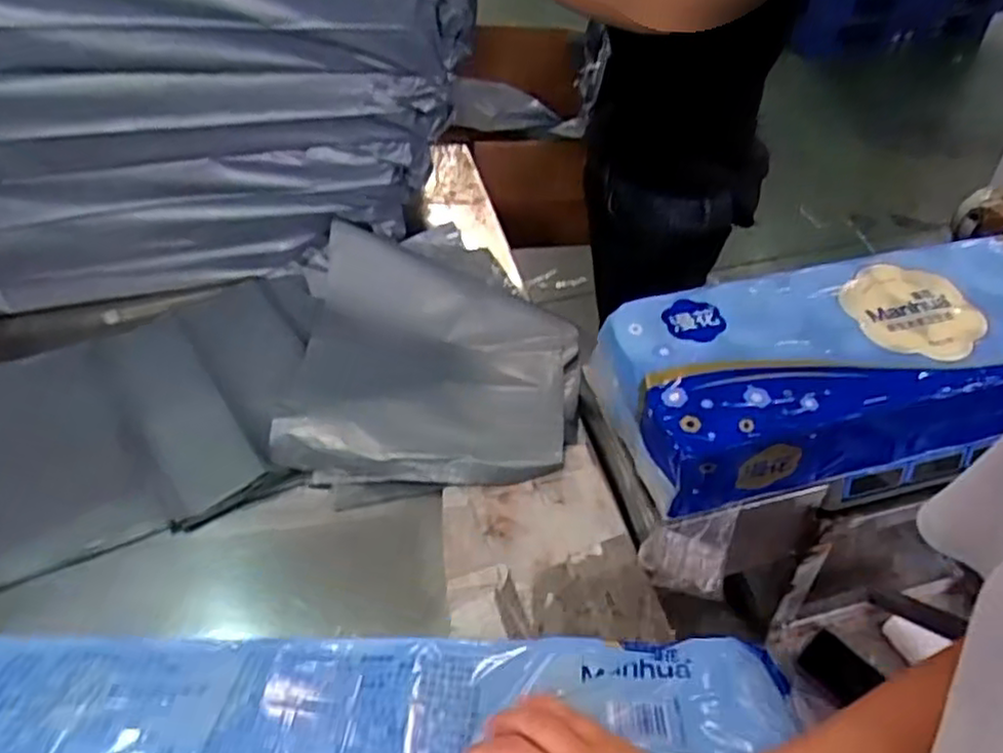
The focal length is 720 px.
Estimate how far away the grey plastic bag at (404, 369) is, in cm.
92.5
